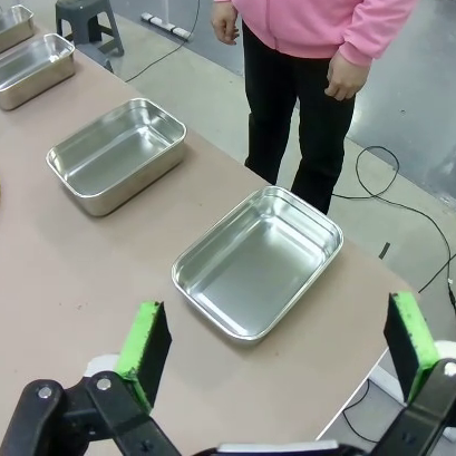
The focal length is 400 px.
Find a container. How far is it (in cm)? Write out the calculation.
Pixel: (129, 146)
Edges: (67, 189), (174, 118)
Span in the image = sqrt((174 - 67)**2 + (189 - 118)**2) = 128 px
True span ~ 19.1 cm
Depth = focal length * true span / span in the image = 400 * 19.1 / 128 = 59.7 cm
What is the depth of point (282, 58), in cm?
107.5
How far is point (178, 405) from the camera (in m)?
0.381
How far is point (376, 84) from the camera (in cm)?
231.1
